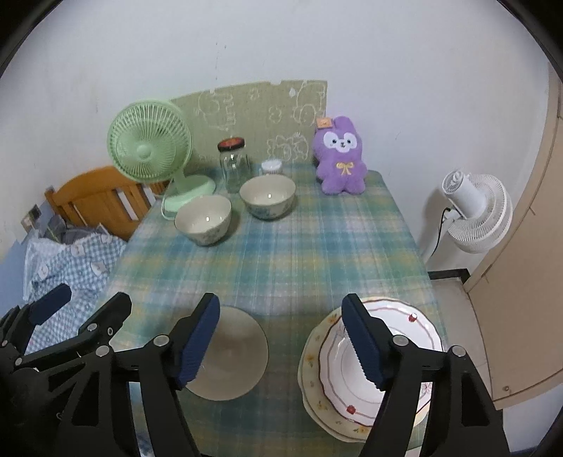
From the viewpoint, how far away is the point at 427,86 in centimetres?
40.3

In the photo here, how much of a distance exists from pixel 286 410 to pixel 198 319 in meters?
0.242

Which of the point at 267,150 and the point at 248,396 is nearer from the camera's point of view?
the point at 248,396

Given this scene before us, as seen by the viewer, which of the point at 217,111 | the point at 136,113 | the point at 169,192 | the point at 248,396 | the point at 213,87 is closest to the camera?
the point at 248,396

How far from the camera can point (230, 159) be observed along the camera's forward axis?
1.655ft

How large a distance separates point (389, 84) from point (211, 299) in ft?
2.177

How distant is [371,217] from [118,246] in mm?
1012

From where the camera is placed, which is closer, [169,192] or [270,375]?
[270,375]

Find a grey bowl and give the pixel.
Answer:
(229, 355)

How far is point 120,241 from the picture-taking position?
0.808 m

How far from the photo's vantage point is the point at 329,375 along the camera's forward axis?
0.219m

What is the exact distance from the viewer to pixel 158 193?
0.700m

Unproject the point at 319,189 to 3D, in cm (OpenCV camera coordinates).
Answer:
(10.7, -13.8, 56.5)

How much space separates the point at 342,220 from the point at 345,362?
31.3 centimetres

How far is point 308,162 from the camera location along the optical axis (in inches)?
25.47

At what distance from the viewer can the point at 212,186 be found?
0.601 m

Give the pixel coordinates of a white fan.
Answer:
[472, 211]

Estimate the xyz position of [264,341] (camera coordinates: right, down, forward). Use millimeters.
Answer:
(-18, 117, 232)

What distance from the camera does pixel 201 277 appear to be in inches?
15.51
